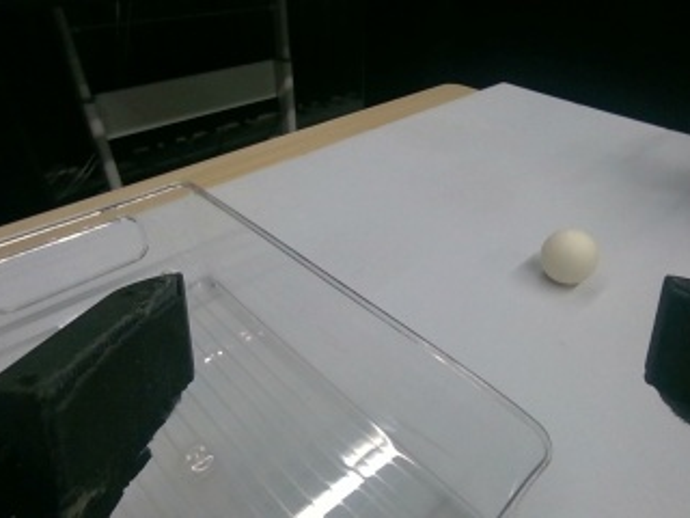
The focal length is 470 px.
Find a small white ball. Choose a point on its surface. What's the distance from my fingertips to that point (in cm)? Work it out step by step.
Where the fingertips would meet: at (417, 290), depth: about 11.4 cm
Small white ball: at (570, 255), depth: about 32.6 cm
Forward = object depth - fingertip depth = 32.6 - 11.4 = 21.2 cm
Right of the fingertips: about 12.5 cm
Down from the fingertips: about -1.0 cm
Straight-line distance = sqrt(forward^2 + right^2 + down^2) = sqrt(21.2^2 + 12.5^2 + (-1.0)^2) = 24.6 cm
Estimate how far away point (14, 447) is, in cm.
5.5
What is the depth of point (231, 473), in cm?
22.6
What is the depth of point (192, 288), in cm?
33.5
